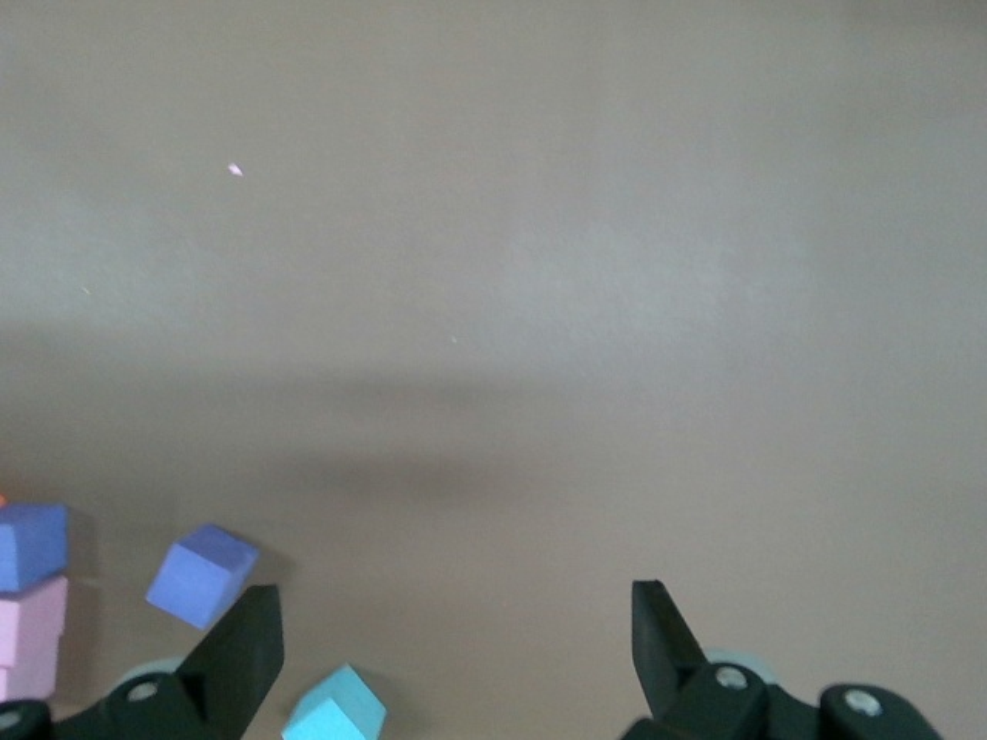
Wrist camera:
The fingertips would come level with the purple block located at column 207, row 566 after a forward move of 344 millimeters.
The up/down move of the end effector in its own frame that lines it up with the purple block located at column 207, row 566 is 151 millimeters down.
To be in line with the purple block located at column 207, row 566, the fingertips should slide 240 millimeters left.
